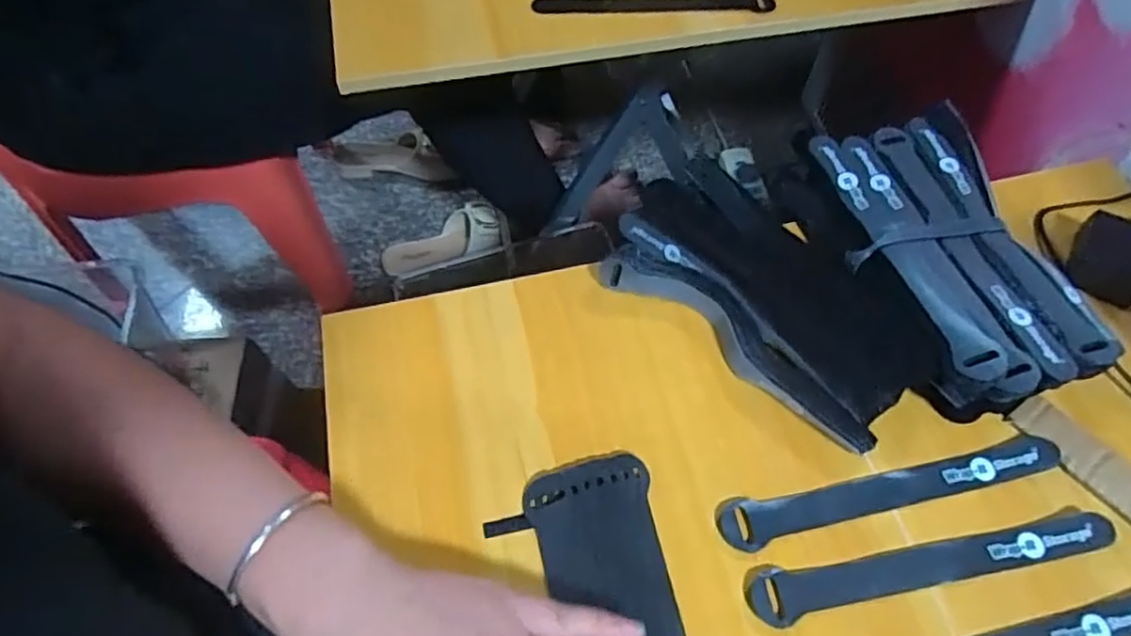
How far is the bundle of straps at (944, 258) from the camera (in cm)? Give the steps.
Edge pixels: (877, 129), (1042, 393)
Actual size ≈ 20.2 cm
Apparent size = √((1042 − 877)² + (393 − 129)²) = 311 px
Focal length ≈ 650 px
Depth = focal length × actual size ÷ apparent size = 650 × 20.2 ÷ 311 = 42.2 cm
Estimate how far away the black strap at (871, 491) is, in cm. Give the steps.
Edge pixels: (720, 530), (1059, 455)
Actual size ≈ 19.5 cm
Apparent size = √((1059 − 720)² + (530 − 455)²) = 347 px
Depth = focal length × actual size ÷ apparent size = 650 × 19.5 ÷ 347 = 36.5 cm
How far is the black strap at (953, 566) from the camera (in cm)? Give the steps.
Edge pixels: (748, 603), (1116, 533)
Actual size ≈ 19.7 cm
Apparent size = √((1116 − 748)² + (603 − 533)²) = 375 px
Depth = focal length × actual size ÷ apparent size = 650 × 19.7 ÷ 375 = 34.1 cm
